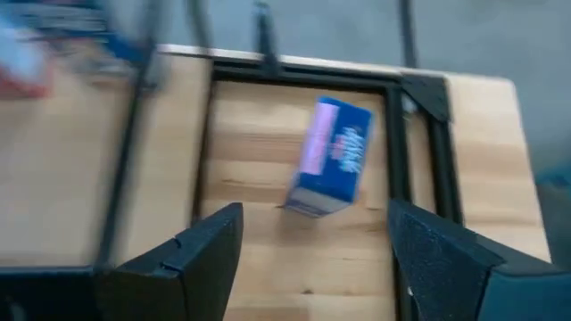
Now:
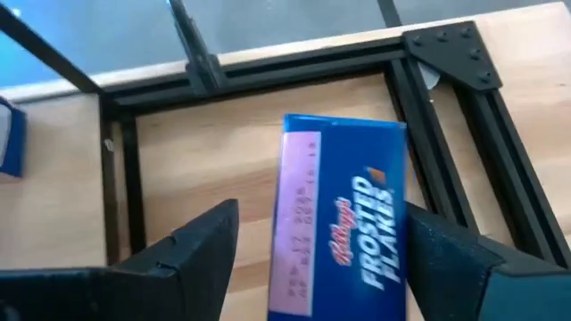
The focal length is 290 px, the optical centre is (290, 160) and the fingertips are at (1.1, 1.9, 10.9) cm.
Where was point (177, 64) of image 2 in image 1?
[257, 55]
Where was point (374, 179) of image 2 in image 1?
[358, 131]
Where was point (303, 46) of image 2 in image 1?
[334, 64]
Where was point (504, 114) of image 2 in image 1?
[450, 140]
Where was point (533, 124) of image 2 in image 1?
[468, 152]
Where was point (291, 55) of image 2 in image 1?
[326, 68]
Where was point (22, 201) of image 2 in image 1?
[156, 109]
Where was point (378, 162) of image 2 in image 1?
[361, 125]
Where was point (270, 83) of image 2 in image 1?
[310, 81]
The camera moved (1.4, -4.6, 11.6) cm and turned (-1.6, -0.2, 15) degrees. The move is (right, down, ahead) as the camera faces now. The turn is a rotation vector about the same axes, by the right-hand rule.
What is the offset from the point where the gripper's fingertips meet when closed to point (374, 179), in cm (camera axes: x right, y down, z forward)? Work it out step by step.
Match in image 1: (358, 131)
Lens distortion: small
With the camera's turn undone = (358, 131) rotated by (1.6, 0.2, -15) degrees = (348, 106)
Parallax in y = 106 - 179 = -73 px
Pixels from centre = 106 - 160 = -54 px
Depth = (focal length * move down - pixels from centre * move ahead) / parallax = (290 * (-4.6) - (-54) * 11.6) / (-73) = (-1334 - (-626.4)) / (-73) = -707.6 / (-73) = 9.7 cm
Right of the camera = (x - centre x) * depth / focal length = (374 - 290) * 9.7 / 290 = 2.8 cm
Down from the camera = (y - centre y) * depth / focal length = (179 - 160) * 9.7 / 290 = 0.6 cm
Offset = (right, down, depth) - fingertips = (2.8, 0.6, 9.7) - (1.1, 1.9, 10.9) = (1.7, -1.3, -1.2) cm
If I closed now, would that point be between the fingertips? maybe
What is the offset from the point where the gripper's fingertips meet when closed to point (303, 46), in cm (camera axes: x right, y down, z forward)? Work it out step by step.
Match in image 1: (334, 64)
Lens distortion: small
With the camera's turn undone = (334, 64) rotated by (1.6, 0.2, -15) degrees = (308, 47)
Parallax in x = 308 - 303 = 5 px, too small to triangulate
Depth ≈ 22.7 cm
Right of the camera = (x - centre x) * depth / focal length = (303 - 290) * 22.7 / 290 = 1.0 cm
Down from the camera = (y - centre y) * depth / focal length = (46 - 160) * 22.7 / 290 = -8.9 cm
Offset = (right, down, depth) - fingertips = (1.0, -8.9, 22.7) - (1.1, 1.9, 10.9) = (-0.1, -10.8, 11.8) cm
If I closed now, would that point be between the fingertips? no
